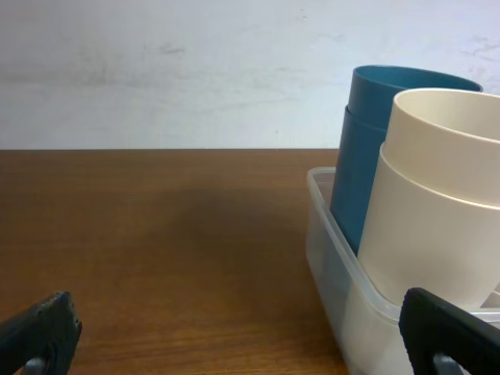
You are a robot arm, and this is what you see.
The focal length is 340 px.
Which way, and how far, should the hand shift sideways to be centered on the blue cup seen at (358, 141)? Measure in centimetres. Number only. Use signs: + is right. 9.1
Fingertips to the container seen at (363, 317): how far? Measure in centimetres. Number only. 16.0
